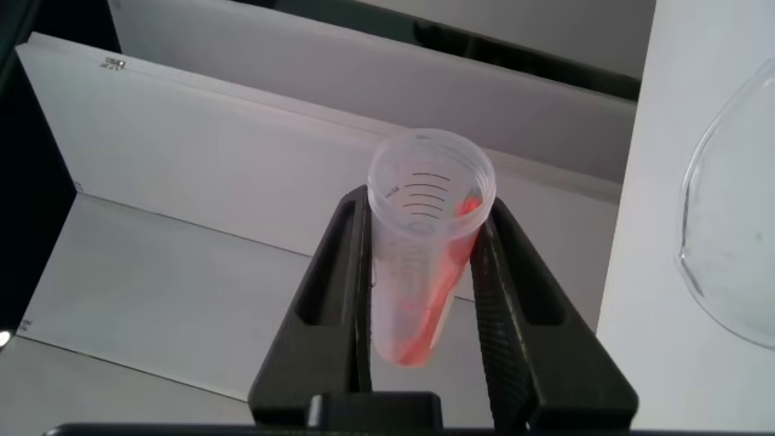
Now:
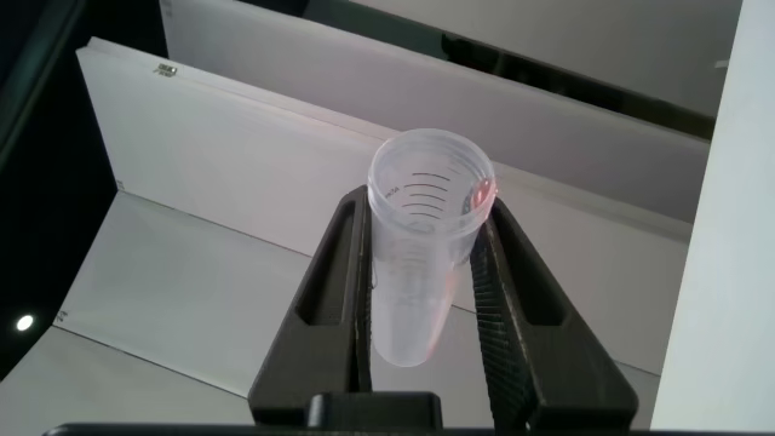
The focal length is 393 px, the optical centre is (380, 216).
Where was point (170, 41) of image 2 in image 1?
[119, 33]
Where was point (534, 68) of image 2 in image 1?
[503, 49]
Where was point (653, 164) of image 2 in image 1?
[620, 138]
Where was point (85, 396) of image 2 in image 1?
[54, 406]
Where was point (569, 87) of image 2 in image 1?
[539, 68]
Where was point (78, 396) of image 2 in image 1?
[46, 406]
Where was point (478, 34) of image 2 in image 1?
[445, 17]
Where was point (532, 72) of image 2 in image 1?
[501, 53]
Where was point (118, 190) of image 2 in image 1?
[77, 193]
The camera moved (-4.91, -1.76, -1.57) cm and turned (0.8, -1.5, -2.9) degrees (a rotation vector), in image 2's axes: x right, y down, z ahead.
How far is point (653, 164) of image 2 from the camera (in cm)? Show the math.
Match in image 1: (620, 138)
Lens distortion: small
Corrected for the turn = (620, 138) rotated by (-0.8, 1.5, 2.9) degrees = (637, 155)
Disparity in x = 637 - 653 = -16 px
Pixels from centre = 637 - 380 = 257 px
Depth = (focal length * move right - pixels from centre * move ahead) / disparity = (393 * (-4.91) - 257 * (-1.57)) / (-16) = (-1929.63 - (-403.49)) / (-16) = -1526.14 / (-16) = 95.4 cm
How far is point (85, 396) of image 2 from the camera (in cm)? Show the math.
Match in image 1: (54, 406)
Lens distortion: small
Corrected for the turn = (54, 406) rotated by (-0.8, 1.5, 2.9) degrees = (60, 392)
Disparity in x = 60 - 85 = -25 px
Pixels from centre = 60 - 380 = -320 px
Depth = (focal length * move right - pixels from centre * move ahead) / disparity = (393 * (-4.91) - (-320) * (-1.57)) / (-25) = (-1929.63 - 502.4) / (-25) = -2432.03 / (-25) = 97.3 cm
